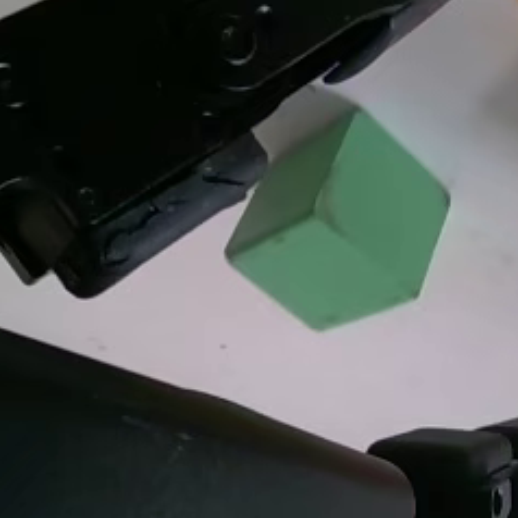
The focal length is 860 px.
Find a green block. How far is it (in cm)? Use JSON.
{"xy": [336, 236], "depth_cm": 25.1}
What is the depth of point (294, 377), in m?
0.42
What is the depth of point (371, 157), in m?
0.27
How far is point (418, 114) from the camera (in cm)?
26.8
